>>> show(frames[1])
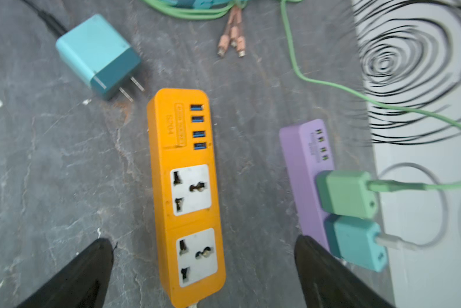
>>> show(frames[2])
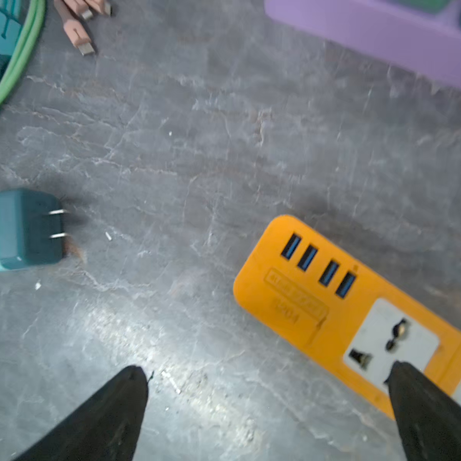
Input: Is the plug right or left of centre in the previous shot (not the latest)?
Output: Left.
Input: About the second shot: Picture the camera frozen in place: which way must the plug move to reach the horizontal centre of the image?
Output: Right.
